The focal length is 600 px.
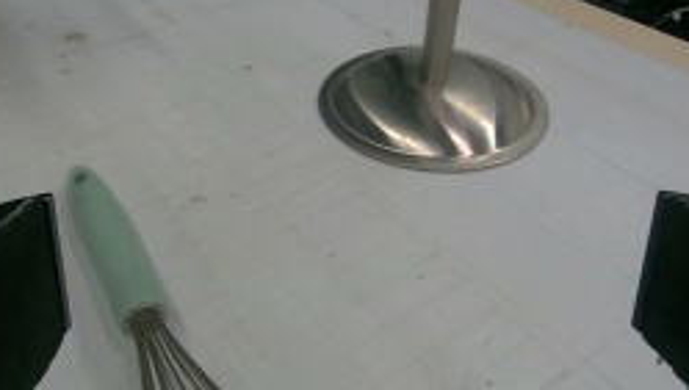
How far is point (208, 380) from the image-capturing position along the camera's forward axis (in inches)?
9.52

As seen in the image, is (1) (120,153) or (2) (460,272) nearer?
(2) (460,272)

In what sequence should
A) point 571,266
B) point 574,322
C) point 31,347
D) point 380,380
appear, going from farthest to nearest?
point 571,266, point 574,322, point 380,380, point 31,347

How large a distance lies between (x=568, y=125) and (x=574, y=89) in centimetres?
4.6

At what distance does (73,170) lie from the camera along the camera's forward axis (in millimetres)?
320

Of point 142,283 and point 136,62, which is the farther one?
point 136,62

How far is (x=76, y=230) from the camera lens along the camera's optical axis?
29.4 cm

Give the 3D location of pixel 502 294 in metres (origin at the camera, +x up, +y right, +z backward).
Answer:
(-0.046, 0.071, -0.285)

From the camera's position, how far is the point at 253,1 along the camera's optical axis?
1.720 feet

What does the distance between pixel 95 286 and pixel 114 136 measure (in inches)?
4.92

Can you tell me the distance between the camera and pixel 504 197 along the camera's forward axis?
0.336 meters

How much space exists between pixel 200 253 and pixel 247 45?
0.727 feet

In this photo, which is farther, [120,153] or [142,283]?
[120,153]

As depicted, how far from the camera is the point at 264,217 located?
0.318 metres

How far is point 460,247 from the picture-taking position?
1.003ft

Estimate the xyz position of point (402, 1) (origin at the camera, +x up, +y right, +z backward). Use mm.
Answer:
(168, 49, -527)

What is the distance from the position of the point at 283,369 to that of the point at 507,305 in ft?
0.345

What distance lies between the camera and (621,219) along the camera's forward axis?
32.5 cm

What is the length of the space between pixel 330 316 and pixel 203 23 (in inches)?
12.51

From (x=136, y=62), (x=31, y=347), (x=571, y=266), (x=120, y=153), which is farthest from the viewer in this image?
(x=136, y=62)

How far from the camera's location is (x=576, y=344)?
26.5 centimetres

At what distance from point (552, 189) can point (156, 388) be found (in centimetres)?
23.1

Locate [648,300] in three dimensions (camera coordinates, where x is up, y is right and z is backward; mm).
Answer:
(-16, 45, -94)
